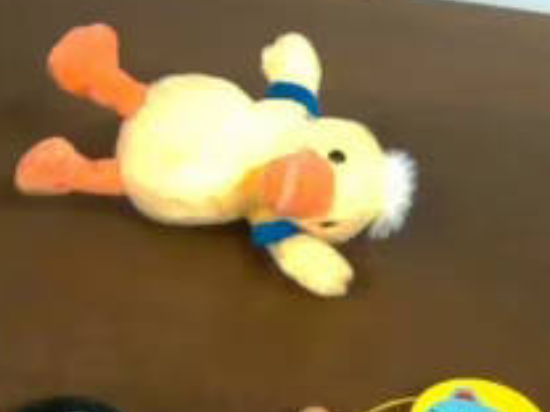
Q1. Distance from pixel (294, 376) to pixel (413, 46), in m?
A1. about 0.287m

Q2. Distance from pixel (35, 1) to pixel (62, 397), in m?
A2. about 0.347m

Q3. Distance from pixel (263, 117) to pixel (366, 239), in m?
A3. about 0.071m

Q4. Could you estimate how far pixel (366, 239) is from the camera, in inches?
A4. about 14.9in

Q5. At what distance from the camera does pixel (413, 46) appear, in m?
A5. about 0.536m

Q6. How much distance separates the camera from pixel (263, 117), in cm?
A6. about 35.3cm

